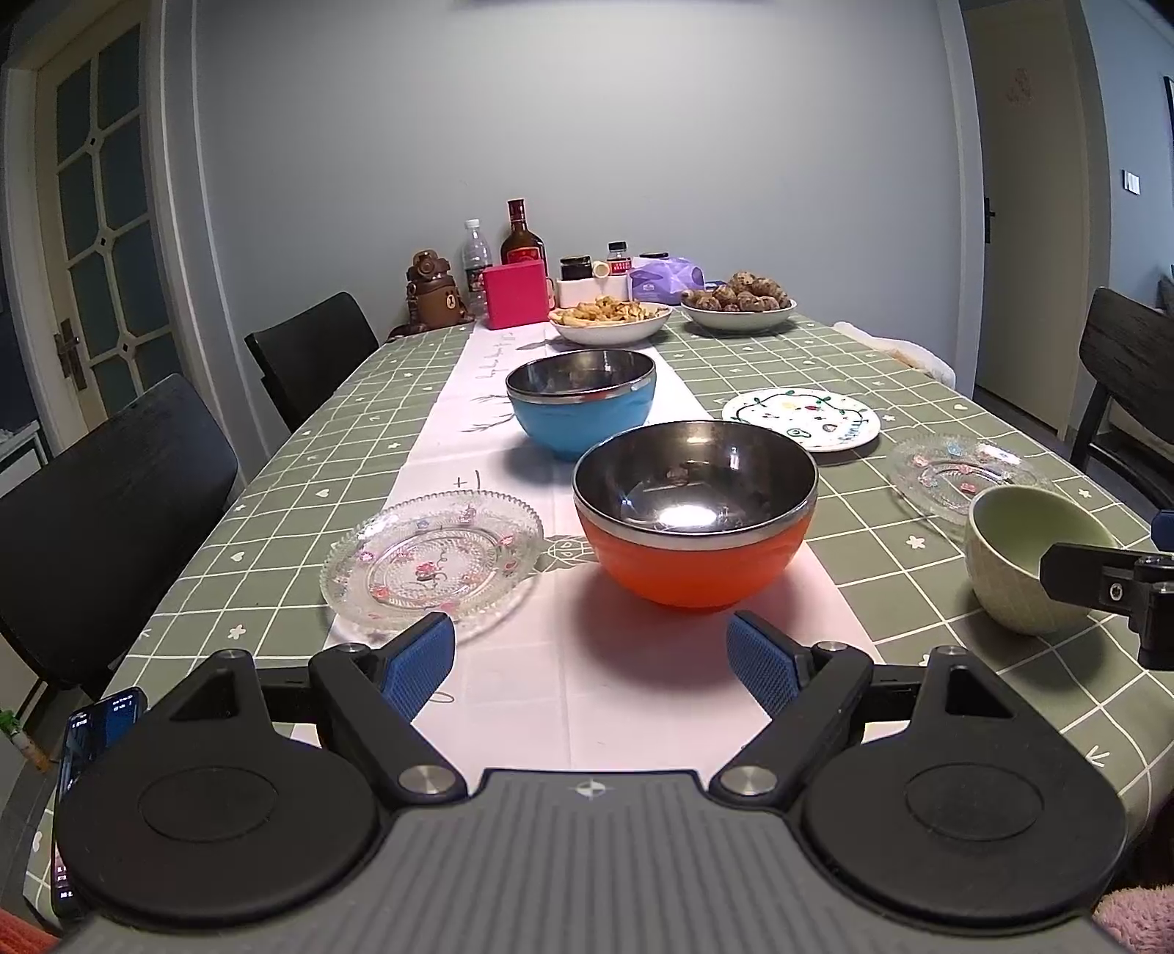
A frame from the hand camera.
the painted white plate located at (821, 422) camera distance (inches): 19
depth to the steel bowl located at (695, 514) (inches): 13
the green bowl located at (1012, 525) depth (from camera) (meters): 0.25
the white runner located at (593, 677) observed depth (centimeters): 25
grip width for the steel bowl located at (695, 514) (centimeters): 11
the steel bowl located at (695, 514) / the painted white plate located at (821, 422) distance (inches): 9
